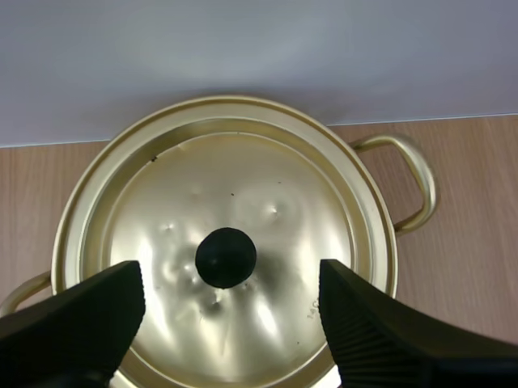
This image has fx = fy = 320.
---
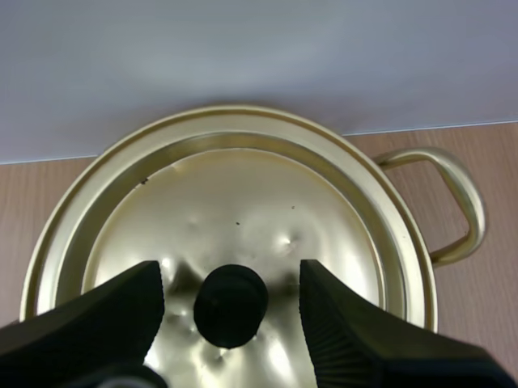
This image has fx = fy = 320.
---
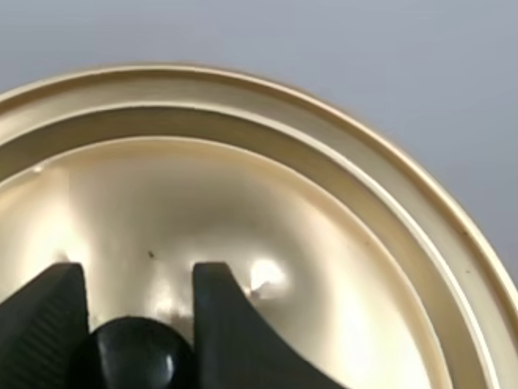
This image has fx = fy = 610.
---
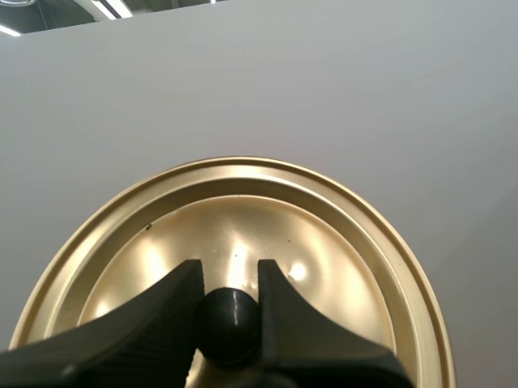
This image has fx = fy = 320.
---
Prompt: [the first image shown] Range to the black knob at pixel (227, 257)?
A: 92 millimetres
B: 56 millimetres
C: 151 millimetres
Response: C

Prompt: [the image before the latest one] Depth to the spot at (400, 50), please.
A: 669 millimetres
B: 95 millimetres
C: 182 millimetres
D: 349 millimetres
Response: D

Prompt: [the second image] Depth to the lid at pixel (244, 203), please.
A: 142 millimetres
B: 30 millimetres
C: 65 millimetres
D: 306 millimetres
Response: A

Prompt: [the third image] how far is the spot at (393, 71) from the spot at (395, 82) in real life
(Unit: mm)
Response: 7 millimetres

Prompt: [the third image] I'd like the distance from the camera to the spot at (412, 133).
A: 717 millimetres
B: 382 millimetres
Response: B

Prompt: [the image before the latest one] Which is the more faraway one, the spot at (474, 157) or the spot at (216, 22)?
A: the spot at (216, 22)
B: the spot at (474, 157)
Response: B

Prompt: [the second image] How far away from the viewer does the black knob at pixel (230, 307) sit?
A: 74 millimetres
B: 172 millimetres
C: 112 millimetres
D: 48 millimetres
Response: C

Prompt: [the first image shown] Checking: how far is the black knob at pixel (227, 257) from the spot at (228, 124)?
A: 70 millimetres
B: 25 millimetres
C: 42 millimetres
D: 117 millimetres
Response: A

